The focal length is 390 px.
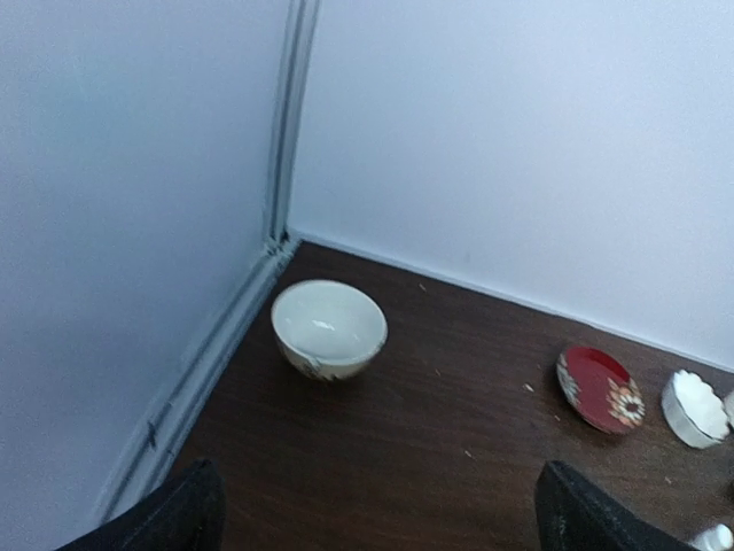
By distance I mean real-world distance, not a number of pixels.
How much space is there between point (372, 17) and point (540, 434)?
566 millimetres

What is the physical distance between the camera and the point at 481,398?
43.5 cm

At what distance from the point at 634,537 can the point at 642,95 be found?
575 millimetres

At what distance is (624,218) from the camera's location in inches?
20.26

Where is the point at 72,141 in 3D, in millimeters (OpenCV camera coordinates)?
(-191, -91, 179)

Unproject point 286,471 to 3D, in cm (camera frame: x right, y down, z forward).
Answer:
(-8.3, 16.8, 31.9)

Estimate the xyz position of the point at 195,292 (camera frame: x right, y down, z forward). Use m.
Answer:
(-0.208, 0.006, 0.409)

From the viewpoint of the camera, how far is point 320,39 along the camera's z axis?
1.486 feet

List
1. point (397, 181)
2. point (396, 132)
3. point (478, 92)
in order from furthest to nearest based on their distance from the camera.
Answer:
1. point (397, 181)
2. point (396, 132)
3. point (478, 92)

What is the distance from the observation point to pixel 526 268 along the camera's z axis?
23.44 inches

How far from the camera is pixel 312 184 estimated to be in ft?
1.908

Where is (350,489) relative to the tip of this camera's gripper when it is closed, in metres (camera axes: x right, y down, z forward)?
(-0.026, 0.132, 0.227)

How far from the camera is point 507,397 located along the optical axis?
445 millimetres

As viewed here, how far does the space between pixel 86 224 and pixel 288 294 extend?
22.6cm

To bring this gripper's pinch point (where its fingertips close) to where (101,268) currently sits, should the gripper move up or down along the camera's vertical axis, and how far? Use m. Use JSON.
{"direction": "up", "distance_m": 0.067}

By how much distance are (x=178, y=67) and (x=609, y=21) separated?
51.3cm

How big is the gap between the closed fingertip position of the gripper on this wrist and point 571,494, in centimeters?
4.9

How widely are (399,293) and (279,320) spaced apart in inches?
8.50

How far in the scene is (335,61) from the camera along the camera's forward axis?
1.536 feet

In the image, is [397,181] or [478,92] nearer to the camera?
[478,92]

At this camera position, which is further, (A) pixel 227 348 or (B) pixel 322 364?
(A) pixel 227 348

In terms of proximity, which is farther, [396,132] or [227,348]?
[396,132]

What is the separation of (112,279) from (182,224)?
0.107 meters

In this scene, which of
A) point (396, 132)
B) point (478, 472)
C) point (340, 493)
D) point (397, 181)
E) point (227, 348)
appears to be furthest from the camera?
point (397, 181)

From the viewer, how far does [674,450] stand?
415 millimetres

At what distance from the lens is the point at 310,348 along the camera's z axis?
421mm

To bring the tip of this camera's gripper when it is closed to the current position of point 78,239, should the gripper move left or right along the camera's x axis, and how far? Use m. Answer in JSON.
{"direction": "left", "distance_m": 0.206}
